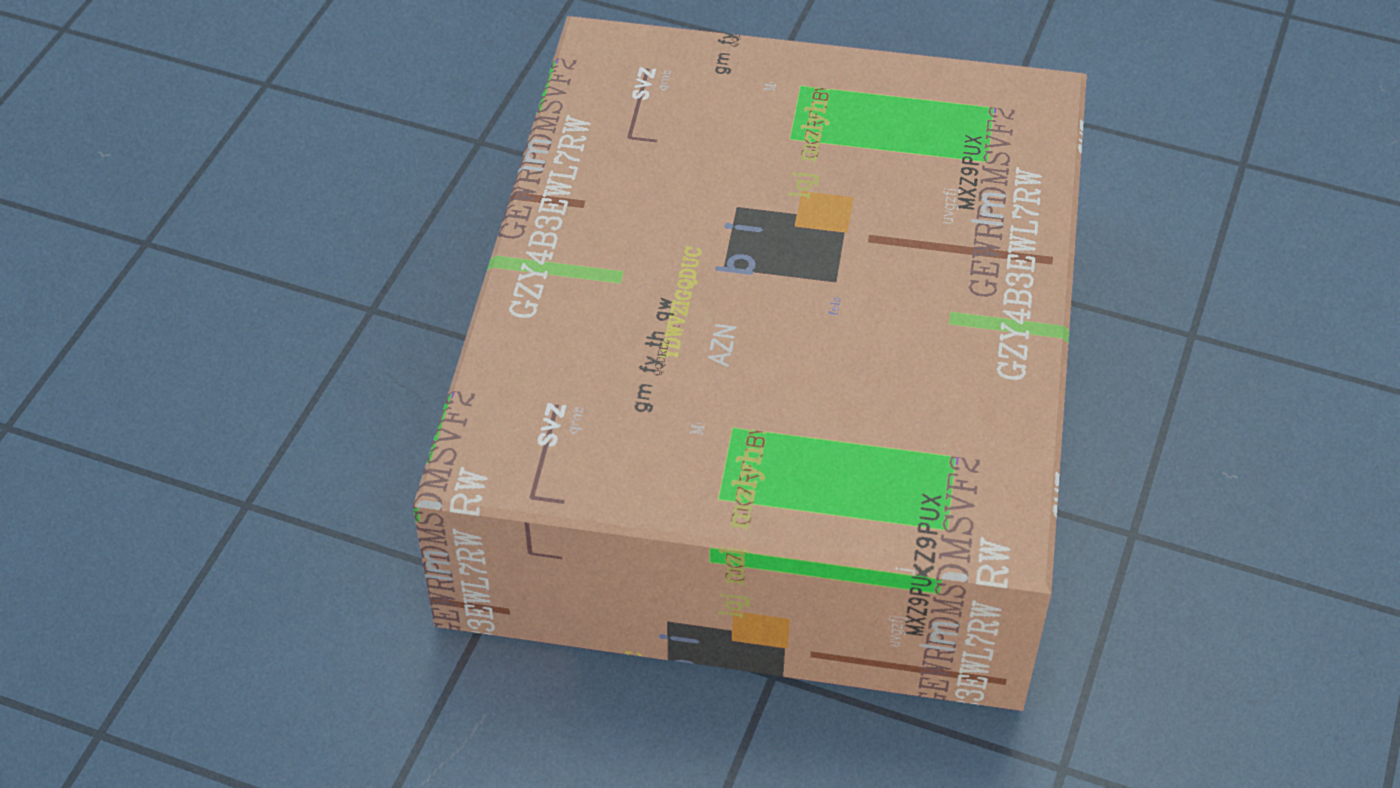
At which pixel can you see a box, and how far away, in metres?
[769, 365], 0.249 metres

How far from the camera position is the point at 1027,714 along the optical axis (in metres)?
0.249

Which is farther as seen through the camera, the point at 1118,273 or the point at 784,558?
the point at 1118,273

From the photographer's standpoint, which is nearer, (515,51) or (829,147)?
(829,147)

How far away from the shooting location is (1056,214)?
0.266m

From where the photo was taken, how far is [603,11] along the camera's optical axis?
33.2cm

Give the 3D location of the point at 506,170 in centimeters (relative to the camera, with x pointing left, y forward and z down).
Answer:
(2.9, 30.9, -3.4)

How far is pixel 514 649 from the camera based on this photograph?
0.837 ft

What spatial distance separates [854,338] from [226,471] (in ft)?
0.284

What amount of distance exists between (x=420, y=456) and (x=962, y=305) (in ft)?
0.247

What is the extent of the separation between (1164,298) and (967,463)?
0.067 m

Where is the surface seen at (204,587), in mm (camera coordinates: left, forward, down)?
(63, 261, 25)

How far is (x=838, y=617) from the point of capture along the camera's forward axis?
24.0 cm

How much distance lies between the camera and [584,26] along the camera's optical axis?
0.947 feet

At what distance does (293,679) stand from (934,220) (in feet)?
0.328

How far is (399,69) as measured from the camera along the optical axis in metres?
0.323

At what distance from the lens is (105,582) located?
261 millimetres

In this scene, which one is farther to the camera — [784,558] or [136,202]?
[136,202]
